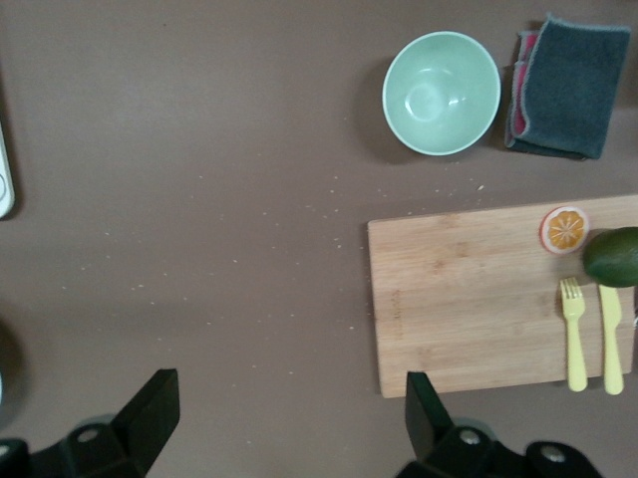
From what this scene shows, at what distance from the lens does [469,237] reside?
0.463 meters

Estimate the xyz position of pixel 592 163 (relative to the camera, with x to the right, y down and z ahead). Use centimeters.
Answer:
(32.4, -9.2, 45.7)

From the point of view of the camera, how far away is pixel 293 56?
1.423ft

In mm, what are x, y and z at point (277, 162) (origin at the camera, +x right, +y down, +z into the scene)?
(-52, -93, 459)

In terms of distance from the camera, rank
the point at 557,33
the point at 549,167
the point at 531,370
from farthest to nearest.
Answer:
the point at 531,370, the point at 549,167, the point at 557,33

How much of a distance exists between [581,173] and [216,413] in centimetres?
56.4

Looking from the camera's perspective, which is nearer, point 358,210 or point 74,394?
point 358,210

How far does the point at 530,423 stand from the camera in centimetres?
53.1

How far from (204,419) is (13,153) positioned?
0.418 meters

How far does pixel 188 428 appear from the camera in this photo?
0.538m

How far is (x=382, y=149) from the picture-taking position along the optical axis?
45.5cm

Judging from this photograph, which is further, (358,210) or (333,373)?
(333,373)

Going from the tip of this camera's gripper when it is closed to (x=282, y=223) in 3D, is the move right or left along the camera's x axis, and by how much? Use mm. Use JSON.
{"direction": "left", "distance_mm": 37}

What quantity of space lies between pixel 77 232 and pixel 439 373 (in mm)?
495

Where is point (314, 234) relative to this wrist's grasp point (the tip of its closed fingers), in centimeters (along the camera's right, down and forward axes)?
(0.2, -6.7, 31.4)

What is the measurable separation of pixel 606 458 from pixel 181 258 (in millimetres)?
650

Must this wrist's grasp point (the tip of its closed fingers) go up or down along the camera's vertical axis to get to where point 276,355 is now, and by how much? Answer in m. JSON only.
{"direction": "down", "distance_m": 0.093}

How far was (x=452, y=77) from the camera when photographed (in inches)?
16.43

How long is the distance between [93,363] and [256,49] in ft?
1.502

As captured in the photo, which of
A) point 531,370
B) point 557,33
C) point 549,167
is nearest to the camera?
point 557,33

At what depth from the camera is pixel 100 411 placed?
0.533 m

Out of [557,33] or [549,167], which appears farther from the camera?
[549,167]

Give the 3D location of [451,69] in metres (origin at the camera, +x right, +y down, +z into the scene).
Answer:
(0.139, -0.184, 0.412)

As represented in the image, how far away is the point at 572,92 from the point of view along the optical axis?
422 millimetres

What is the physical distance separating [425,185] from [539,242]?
155 mm

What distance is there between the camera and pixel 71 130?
0.452m

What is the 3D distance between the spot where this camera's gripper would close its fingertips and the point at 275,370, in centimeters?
37.6
